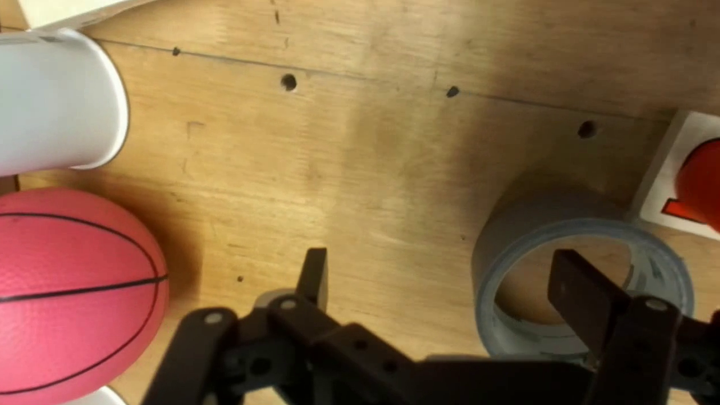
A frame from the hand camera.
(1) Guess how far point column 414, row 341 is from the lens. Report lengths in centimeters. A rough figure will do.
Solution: 27 centimeters or so.
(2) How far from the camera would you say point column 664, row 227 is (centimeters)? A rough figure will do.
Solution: 22 centimeters, roughly.
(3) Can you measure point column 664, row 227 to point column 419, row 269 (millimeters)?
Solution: 130 millimeters
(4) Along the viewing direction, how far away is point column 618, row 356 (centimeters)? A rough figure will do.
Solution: Point column 618, row 356 sits about 9 centimeters away.
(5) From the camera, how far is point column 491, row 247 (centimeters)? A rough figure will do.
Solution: Roughly 20 centimeters from the viewpoint.
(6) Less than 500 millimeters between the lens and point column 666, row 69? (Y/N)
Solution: Y
